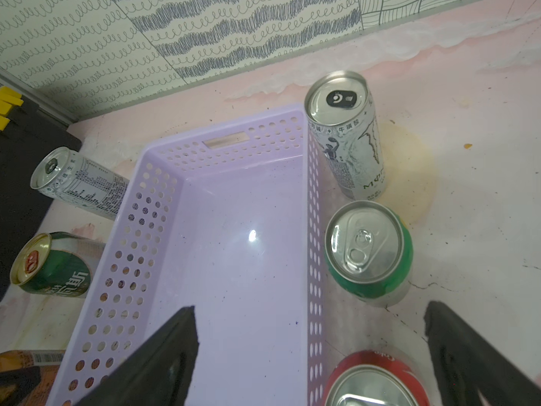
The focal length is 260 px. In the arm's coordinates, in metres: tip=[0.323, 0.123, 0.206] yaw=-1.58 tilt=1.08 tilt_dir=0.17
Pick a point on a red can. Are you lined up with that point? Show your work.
Red can: pixel (372, 378)
Where the gripper would land if lowered straight down: (372, 341)
Gap right in the image ≈ 0.011 m
Gap up in the image ≈ -0.021 m
Image right, in the arm's axes = (cos(yaw), sin(yaw)) = (cos(-1.58), sin(-1.58)) = (-0.009, -1.000)
Image up, in the arm's axes = (-sin(yaw), cos(yaw)) = (1.000, -0.009)
Move = gap right × image right + gap up × image up = 0.011 × (-0.009, -1.000) + (-0.021) × (1.000, -0.009) = (-0.021, -0.011) m
Goal = tip + move = (0.323, 0.123) + (-0.021, -0.011) = (0.302, 0.112) m
Length of the move = √((-0.021)² + (-0.011)²) = 0.024 m
Lined up (within 0.02 m)? 0.024 ≥ 0.02, so no
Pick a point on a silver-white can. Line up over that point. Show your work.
Silver-white can: pixel (339, 101)
Where the gripper would land if lowered straight down: (372, 341)
Gap right in the image ≈ 0.010 m, after correcting for the viewing angle (in raw pixels, the point is left of the landing spot)
Gap up in the image ≈ 0.147 m
Image right, in the arm's axes = (cos(yaw), sin(yaw)) = (cos(-1.58), sin(-1.58)) = (-0.009, -1.000)
Image up, in the arm's axes = (-sin(yaw), cos(yaw)) = (1.000, -0.009)
Move = gap right × image right + gap up × image up = 0.010 × (-0.009, -1.000) + 0.147 × (1.000, -0.009) = (0.147, -0.011) m
Goal = tip + move = (0.323, 0.123) + (0.147, -0.011) = (0.470, 0.112) m
Length of the move = √(0.147² + (-0.011)²) = 0.147 m
Lined up before moving (within 0.02 m)? 0.147 ≥ 0.02, so no
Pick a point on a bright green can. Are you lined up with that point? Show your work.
Bright green can: pixel (370, 252)
Where the gripper would land if lowered straight down: (372, 341)
Gap right in the image ≈ 0.018 m
Gap up in the image ≈ 0.044 m
Image right, in the arm's axes = (cos(yaw), sin(yaw)) = (cos(-1.58), sin(-1.58)) = (-0.009, -1.000)
Image up, in the arm's axes = (-sin(yaw), cos(yaw)) = (1.000, -0.009)
Move = gap right × image right + gap up × image up = 0.018 × (-0.009, -1.000) + 0.044 × (1.000, -0.009) = (0.044, -0.018) m
Goal = tip + move = (0.323, 0.123) + (0.044, -0.018) = (0.367, 0.105) m
Length of the move = √(0.044² + (-0.018)²) = 0.048 m
Lined up (within 0.02 m)? 0.048 ≥ 0.02, so no
